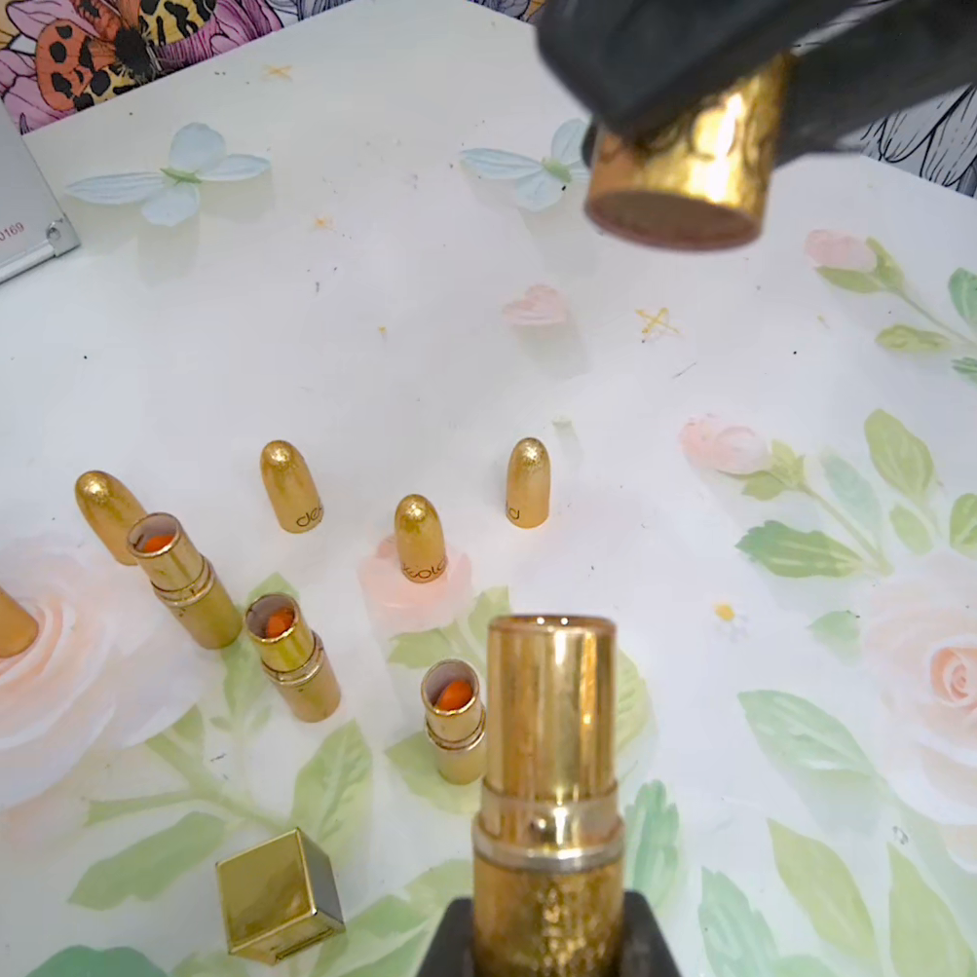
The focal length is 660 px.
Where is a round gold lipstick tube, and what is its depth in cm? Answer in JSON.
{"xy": [172, 562], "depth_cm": 21.6}
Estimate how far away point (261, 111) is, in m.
0.476
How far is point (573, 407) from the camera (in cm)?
33.7
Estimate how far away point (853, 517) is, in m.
0.308
